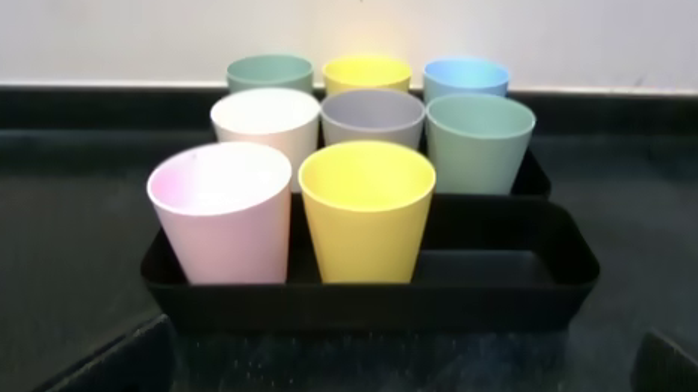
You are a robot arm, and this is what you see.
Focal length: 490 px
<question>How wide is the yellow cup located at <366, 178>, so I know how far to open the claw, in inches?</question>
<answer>2.5 in</answer>
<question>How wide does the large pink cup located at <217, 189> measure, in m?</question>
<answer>0.065 m</answer>
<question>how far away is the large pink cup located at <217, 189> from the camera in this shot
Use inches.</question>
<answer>11.1 in</answer>
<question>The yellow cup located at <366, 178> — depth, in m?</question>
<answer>0.294 m</answer>
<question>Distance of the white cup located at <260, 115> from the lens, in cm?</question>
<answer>35.4 cm</answer>
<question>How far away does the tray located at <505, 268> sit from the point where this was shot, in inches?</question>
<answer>13.1 in</answer>
